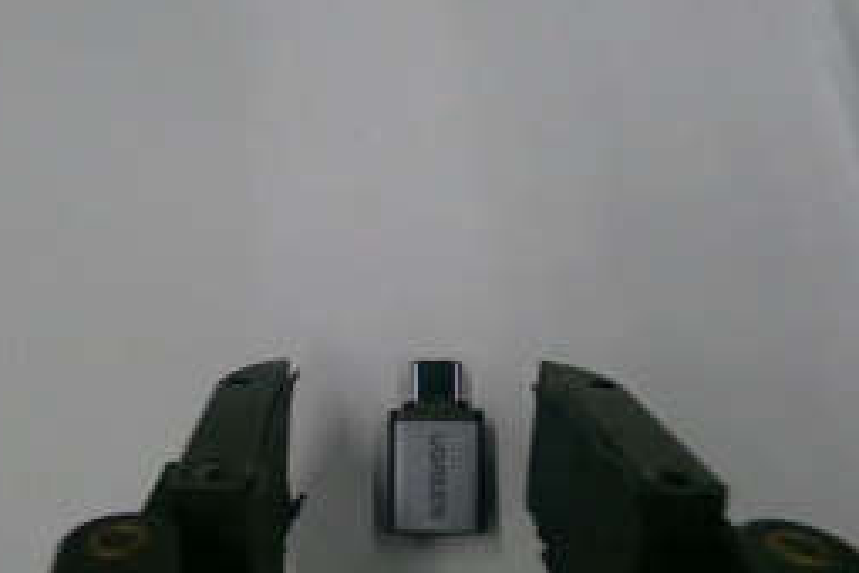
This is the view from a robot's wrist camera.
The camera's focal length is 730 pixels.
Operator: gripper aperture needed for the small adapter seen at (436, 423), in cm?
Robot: 1.4 cm
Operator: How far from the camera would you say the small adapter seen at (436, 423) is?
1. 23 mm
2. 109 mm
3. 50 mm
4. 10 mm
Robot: 2
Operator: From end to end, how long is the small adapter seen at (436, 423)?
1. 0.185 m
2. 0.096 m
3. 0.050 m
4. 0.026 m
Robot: 4
